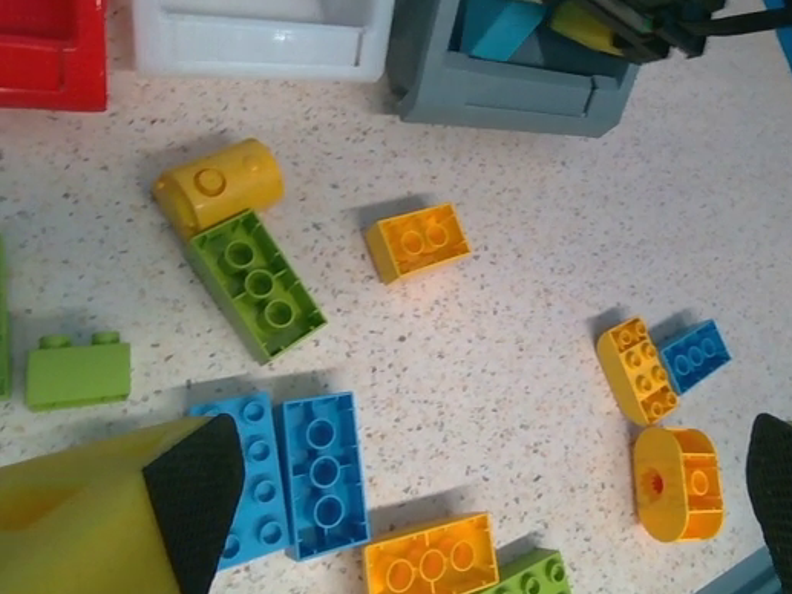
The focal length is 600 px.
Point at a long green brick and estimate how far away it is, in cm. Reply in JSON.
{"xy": [253, 282], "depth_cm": 27.0}
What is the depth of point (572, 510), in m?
0.34
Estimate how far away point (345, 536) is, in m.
0.25
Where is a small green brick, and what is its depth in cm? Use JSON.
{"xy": [77, 371], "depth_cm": 21.3}
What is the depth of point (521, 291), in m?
0.37
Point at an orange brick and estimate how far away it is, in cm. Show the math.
Pixel: (428, 561)
Edges: (365, 578), (495, 549)
Apparent size = √((495 − 365)² + (578 − 549)²) = 133 px
Real size ≈ 6.3 cm
Depth = focal length × real size / apparent size = 600 × 6.3 / 133 = 28.4 cm
